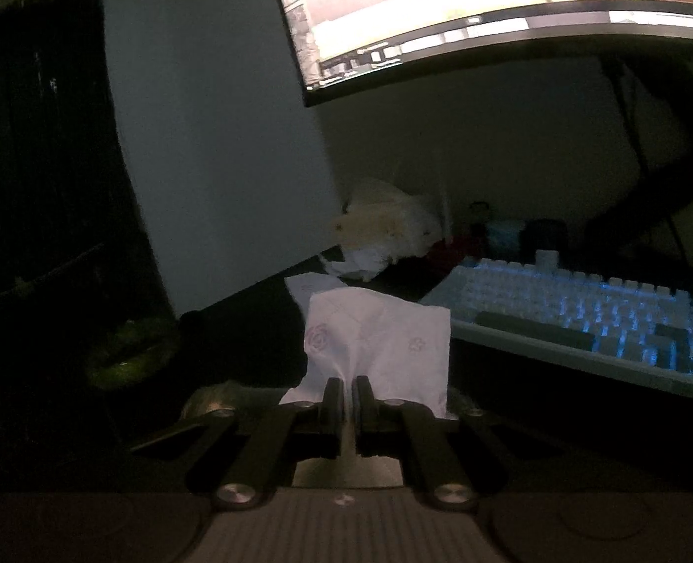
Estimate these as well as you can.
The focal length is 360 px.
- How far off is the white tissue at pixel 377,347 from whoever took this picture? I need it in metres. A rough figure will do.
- Approximately 0.13 metres.
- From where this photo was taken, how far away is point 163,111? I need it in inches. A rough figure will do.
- Estimated at 38 inches.
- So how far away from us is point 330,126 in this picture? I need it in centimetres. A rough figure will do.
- Roughly 73 centimetres from the viewpoint.
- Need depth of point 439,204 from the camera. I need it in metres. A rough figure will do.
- Point 439,204 sits about 0.55 metres away.
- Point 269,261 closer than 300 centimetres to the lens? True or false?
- True.
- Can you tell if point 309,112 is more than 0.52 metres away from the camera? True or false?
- True.
